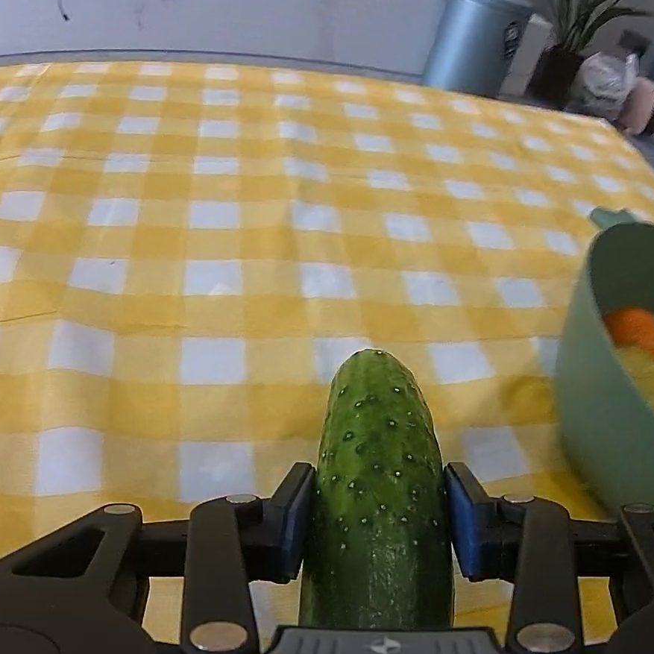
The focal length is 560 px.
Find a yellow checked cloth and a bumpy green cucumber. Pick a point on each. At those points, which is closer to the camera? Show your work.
Yellow checked cloth: pixel (83, 293), depth ≈ 24.5 cm
Bumpy green cucumber: pixel (379, 485), depth ≈ 12.2 cm
Comparison: 12.2 < 24.5
Closer to the camera: bumpy green cucumber
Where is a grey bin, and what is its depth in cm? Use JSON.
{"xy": [473, 33], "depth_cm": 135.7}
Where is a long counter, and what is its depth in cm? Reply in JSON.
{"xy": [158, 15], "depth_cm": 126.9}
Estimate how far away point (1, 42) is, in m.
1.131
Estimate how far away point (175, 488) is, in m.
0.199
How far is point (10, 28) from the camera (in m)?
1.113
